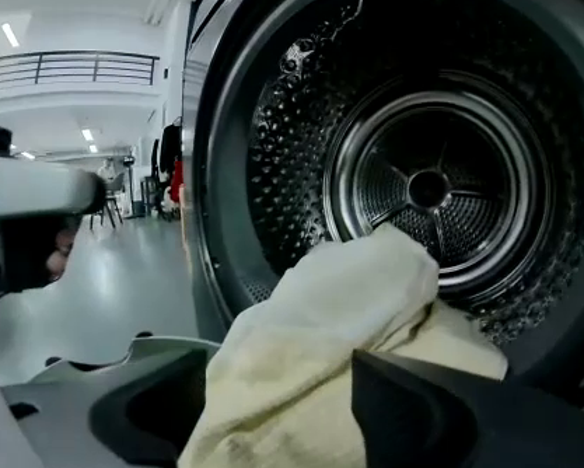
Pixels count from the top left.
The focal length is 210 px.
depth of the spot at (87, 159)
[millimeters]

The z-distance from the camera to the spot at (87, 159) is 3419 mm.

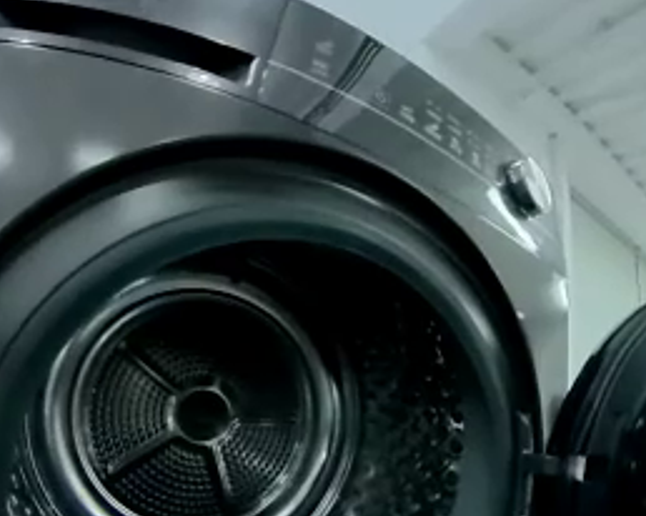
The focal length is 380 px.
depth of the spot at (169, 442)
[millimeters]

The z-distance from the camera to the spot at (169, 442) is 570 mm.

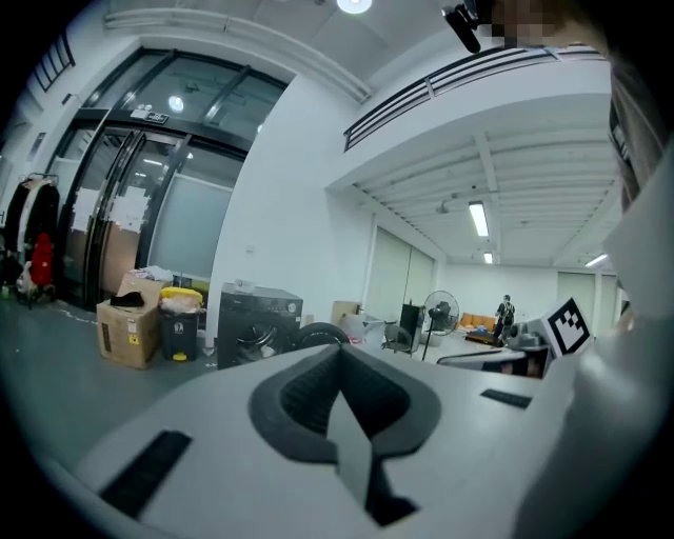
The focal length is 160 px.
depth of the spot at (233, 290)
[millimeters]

The z-distance from the camera to the spot at (233, 290) is 980 mm.

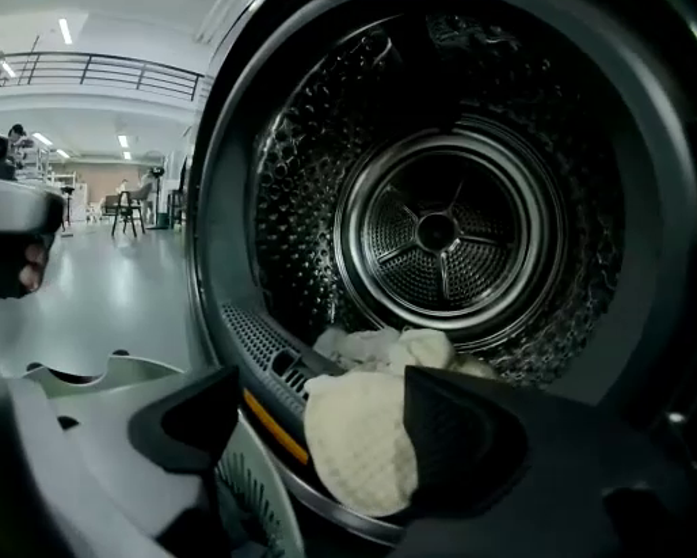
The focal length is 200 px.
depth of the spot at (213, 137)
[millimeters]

The z-distance from the camera to the spot at (213, 137) is 185 mm.

